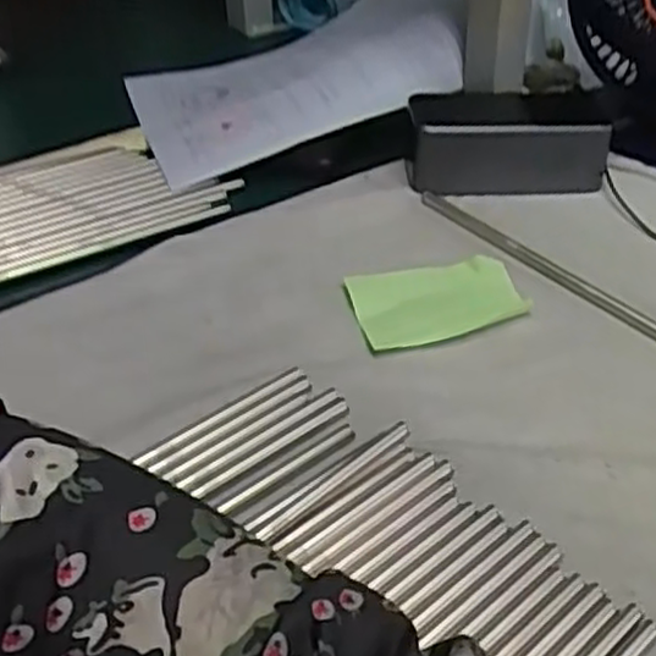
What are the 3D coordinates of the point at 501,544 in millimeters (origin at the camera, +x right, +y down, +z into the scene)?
(72, 89, 349)

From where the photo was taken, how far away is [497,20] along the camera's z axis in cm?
59.0

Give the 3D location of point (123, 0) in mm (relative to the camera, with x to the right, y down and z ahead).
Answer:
(-223, -363, 1051)

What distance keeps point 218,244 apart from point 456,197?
17.0cm

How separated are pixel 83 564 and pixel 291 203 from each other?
39.3 centimetres

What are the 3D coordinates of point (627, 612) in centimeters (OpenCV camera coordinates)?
(11.6, 11.0, 31.9)

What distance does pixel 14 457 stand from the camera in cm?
24.1

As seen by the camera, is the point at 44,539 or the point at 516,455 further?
the point at 516,455

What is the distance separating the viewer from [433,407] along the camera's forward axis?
43.0 cm

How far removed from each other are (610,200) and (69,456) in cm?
44.7

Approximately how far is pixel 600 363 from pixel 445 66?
269 mm

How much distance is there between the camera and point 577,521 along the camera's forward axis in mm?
360

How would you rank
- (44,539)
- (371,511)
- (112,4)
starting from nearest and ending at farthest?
1. (44,539)
2. (371,511)
3. (112,4)

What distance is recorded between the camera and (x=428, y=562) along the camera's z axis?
341 mm

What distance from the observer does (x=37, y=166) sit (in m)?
0.631

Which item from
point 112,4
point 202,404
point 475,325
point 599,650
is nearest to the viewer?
point 599,650

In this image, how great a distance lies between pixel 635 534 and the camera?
13.82 inches

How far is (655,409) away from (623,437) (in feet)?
0.091

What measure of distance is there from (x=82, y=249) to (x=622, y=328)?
0.315m

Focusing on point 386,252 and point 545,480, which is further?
point 386,252

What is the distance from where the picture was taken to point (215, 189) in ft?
1.958

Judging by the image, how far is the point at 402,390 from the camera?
0.442 m

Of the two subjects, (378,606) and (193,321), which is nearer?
(378,606)
